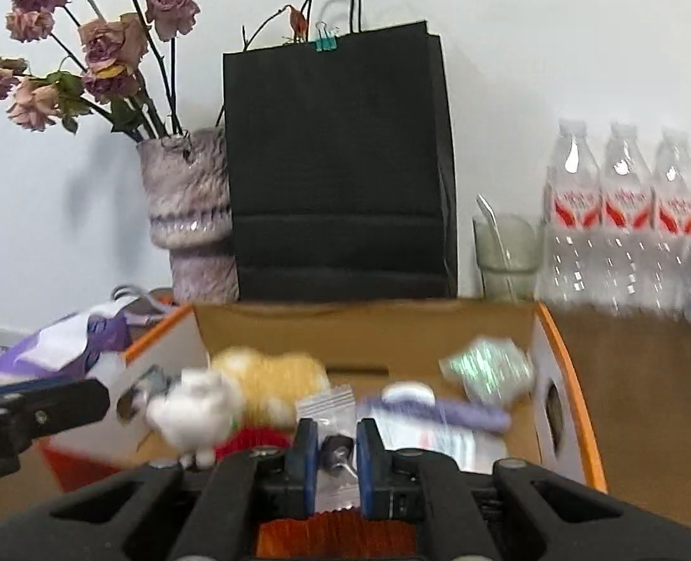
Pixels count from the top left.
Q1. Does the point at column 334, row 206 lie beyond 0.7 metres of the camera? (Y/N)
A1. N

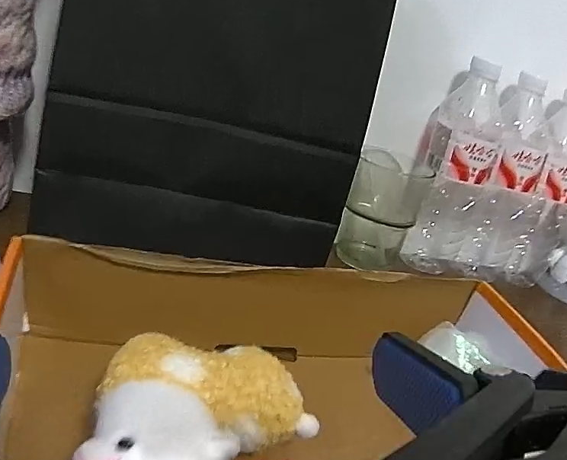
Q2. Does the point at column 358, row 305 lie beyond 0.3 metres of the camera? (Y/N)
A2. Y

